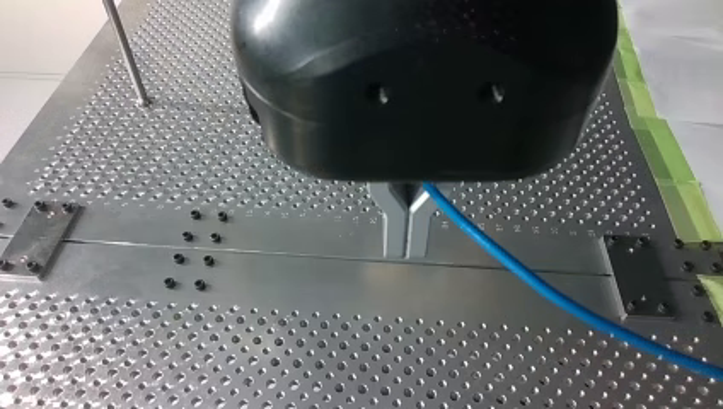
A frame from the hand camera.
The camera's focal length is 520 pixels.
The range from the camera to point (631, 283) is 53 cm.
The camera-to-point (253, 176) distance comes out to 62 cm.
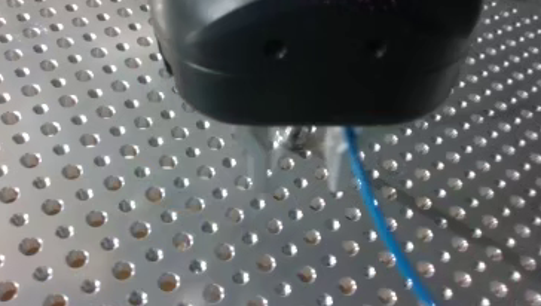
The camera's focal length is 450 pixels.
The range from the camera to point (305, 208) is 23 cm.
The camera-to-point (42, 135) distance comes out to 22 cm.
